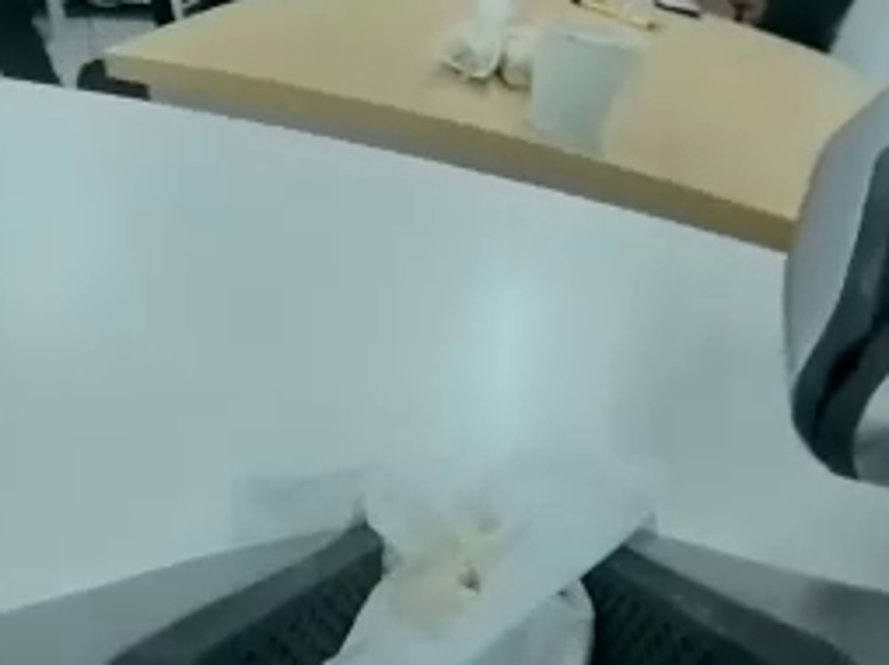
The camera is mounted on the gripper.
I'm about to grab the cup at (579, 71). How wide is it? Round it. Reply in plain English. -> Side to side, the width of the cup at (579, 71) is about 2 in.
